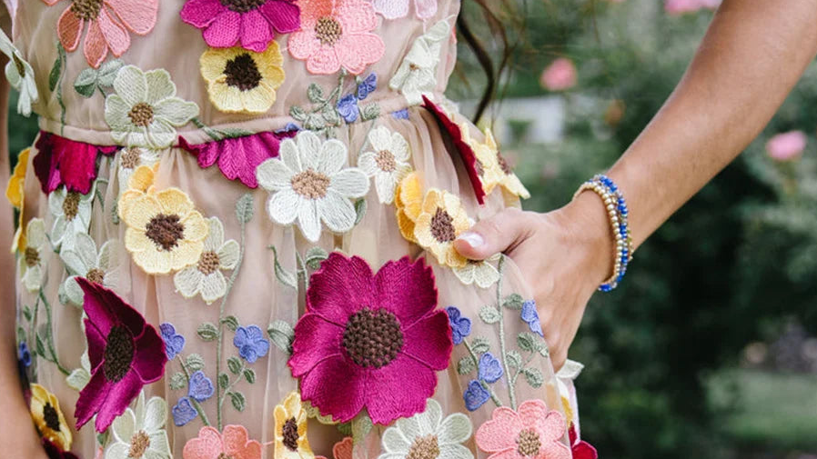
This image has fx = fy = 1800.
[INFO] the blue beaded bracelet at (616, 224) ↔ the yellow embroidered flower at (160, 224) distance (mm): 283
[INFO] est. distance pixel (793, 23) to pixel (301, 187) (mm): 323
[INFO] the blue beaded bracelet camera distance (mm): 1108
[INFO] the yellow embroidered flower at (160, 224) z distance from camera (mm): 1020
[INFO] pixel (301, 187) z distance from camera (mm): 1017
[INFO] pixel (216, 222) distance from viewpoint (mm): 1020
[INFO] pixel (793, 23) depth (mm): 1092
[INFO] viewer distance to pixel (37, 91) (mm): 1065
